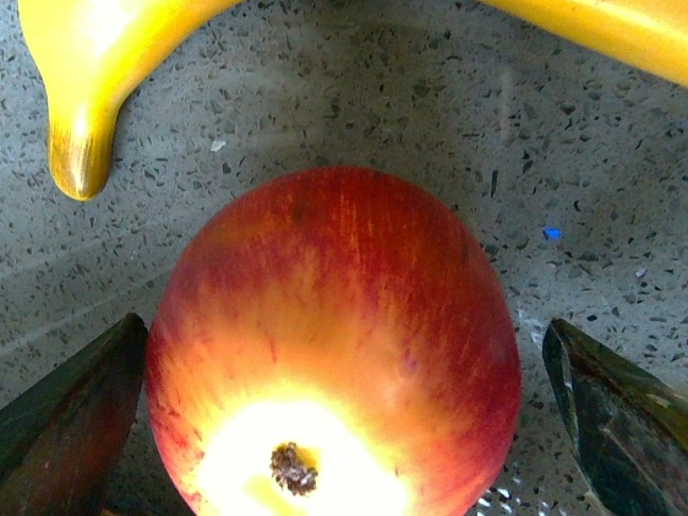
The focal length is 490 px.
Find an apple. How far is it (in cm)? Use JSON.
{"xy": [333, 359], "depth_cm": 6.6}
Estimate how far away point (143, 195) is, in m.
0.14
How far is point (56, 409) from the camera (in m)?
0.07
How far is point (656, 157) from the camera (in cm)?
10.5
